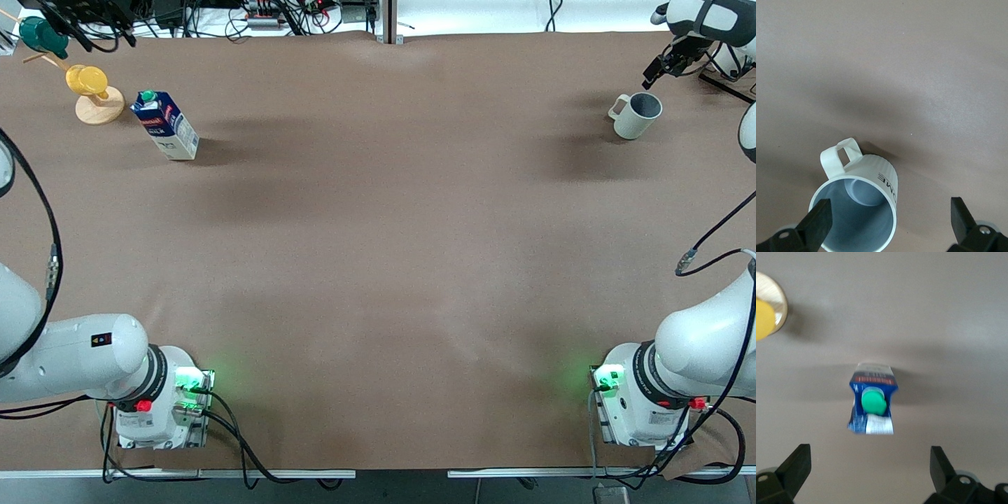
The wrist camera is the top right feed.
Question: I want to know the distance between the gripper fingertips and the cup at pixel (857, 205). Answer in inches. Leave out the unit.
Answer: 4.7

